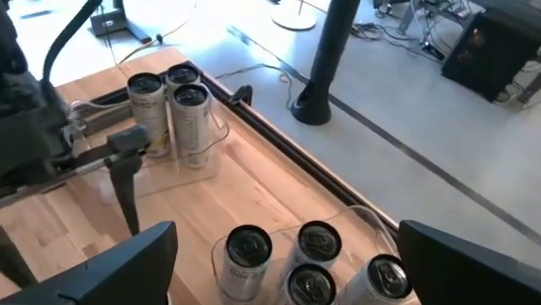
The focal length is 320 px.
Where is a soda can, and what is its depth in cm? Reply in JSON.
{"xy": [249, 244], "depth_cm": 37.1}
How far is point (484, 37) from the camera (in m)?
2.273
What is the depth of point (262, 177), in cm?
63.4
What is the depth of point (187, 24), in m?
2.610
